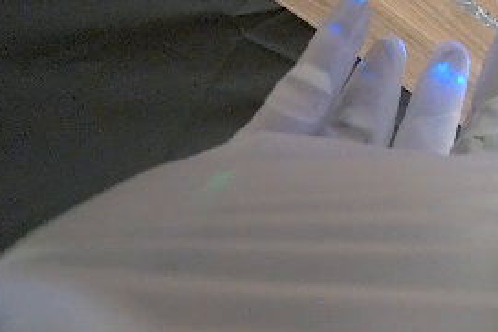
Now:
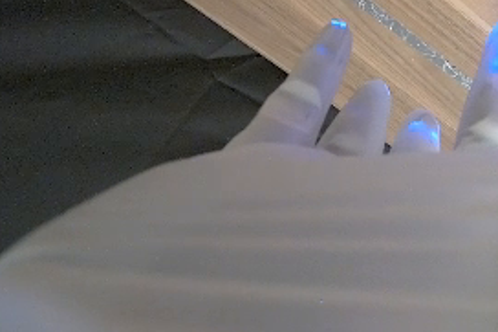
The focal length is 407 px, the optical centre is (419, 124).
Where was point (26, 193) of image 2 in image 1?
[71, 154]
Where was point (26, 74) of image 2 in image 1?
[60, 37]
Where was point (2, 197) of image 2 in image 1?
[50, 157]
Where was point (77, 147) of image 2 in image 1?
[114, 108]
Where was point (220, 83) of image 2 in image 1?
[248, 40]
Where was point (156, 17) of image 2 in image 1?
out of view
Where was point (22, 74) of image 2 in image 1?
[57, 37]
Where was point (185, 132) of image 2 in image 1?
[215, 92]
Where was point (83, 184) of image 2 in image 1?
[122, 144]
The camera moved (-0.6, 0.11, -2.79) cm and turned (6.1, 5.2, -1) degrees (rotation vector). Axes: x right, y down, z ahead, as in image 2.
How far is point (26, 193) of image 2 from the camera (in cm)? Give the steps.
Match in image 1: (71, 154)
Lens distortion: small, but non-square pixels can throw off triangulation
Depth by eye: about 46.2 cm
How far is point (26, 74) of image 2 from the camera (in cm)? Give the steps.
Match in image 1: (60, 37)
Lens distortion: small, but non-square pixels can throw off triangulation
Depth by eye: about 47.9 cm
